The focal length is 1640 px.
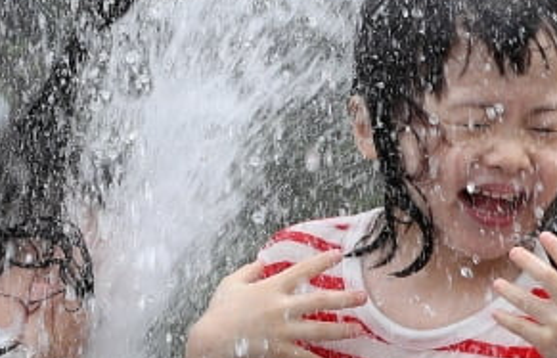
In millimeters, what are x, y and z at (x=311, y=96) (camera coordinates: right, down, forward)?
(66, -167, 3347)

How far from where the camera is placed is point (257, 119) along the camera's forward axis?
9.75 feet

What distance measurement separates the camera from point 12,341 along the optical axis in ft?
7.13

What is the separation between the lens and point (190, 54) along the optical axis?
2.92 m

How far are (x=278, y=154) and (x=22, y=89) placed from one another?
4.11 m

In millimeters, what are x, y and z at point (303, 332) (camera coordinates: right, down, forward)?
(29, 176, 1885)

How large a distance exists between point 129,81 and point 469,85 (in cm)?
97

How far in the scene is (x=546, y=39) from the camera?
2.00 m

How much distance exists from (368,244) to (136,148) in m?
0.67

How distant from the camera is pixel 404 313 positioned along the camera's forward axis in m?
2.03

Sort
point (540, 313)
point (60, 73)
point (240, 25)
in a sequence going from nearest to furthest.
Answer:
point (540, 313)
point (60, 73)
point (240, 25)

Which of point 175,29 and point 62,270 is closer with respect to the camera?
point 62,270

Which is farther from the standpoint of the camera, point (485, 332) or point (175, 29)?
point (175, 29)

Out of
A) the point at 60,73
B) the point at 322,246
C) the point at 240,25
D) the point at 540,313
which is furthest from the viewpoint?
the point at 240,25

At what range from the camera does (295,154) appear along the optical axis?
4.24 metres

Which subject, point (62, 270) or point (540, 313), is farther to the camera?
point (62, 270)

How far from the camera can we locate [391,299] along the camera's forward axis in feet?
6.71

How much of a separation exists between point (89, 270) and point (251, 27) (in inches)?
37.6

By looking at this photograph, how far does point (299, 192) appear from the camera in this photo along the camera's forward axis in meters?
5.71

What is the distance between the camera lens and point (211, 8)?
9.99 ft

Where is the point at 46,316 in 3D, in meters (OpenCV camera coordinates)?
(-0.31, 0.18, 2.19)

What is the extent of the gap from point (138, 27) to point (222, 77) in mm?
175

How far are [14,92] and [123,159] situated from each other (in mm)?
4818
